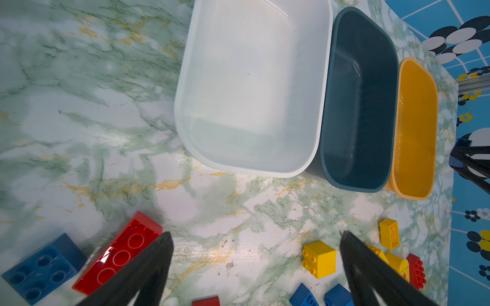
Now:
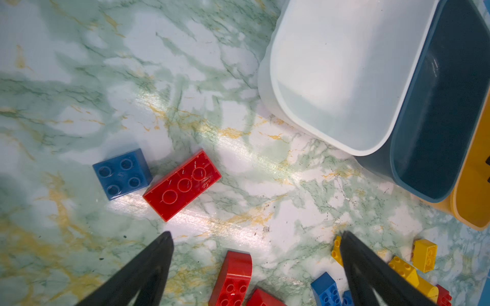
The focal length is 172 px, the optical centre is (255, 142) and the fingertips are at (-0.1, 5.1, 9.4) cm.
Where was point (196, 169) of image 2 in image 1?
[132, 237]
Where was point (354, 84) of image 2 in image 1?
[285, 103]
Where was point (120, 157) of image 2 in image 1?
[36, 255]
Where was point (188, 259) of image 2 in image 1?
out of view
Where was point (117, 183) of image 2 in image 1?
[37, 285]
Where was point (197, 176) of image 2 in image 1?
[135, 243]
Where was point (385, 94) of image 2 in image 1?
[308, 110]
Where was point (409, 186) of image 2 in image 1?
[350, 186]
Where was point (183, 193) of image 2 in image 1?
[121, 266]
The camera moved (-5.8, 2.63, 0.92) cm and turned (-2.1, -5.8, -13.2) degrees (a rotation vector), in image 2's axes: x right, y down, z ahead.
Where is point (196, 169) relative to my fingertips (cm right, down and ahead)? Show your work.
Match in image 1: (132, 237)
Lens distortion: small
Without the rotation = (132, 237) rotated by (2.1, 5.8, 13.2) degrees = (142, 197)
Disparity in x = 142 - 196 = -54 px
Pixels from centre = 142 - 255 = -113 px
Depth = (focal length × move right - pixels from centre × move ahead) / disparity = (172 × (-5.8) - (-113) × 0.92) / (-54) = (-997.6 - (-103.96)) / (-54) = -893.64 / (-54) = 16.5 cm
Right of the camera = (x - centre x) × depth / focal length = (196 - 255) × 16.5 / 172 = -5.7 cm
Down from the camera = (y - centre y) × depth / focal length = (169 - 142) × 16.5 / 172 = 2.6 cm
From the fingertips = (right, down, depth) - fingertips = (-5.7, 2.6, 16.5) - (-0.1, 5.1, 9.4) = (-5.6, -2.5, 7.1) cm
Would closing now pinch that exact spot? no
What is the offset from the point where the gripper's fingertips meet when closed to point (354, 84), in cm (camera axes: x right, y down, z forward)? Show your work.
Match in image 1: (285, 103)
Lens distortion: small
Without the rotation = (285, 103) rotated by (2.1, 5.8, 13.2) degrees = (313, 105)
Disparity in x = 313 - 354 = -41 px
Pixels from centre = 313 - 255 = 58 px
Depth = (focal length × move right - pixels from centre × move ahead) / disparity = (172 × (-5.8) - 58 × 0.92) / (-41) = (-997.6 - 53.36) / (-41) = -1050.96 / (-41) = 25.6 cm
Right of the camera ≈ 14.6 cm
Down from the camera ≈ -8.0 cm
From the fingertips = (right, down, depth) - fingertips = (14.6, -8.0, 25.6) - (-0.1, 5.1, 9.4) = (14.7, -13.1, 16.2) cm
Would closing now pinch that exact spot? no
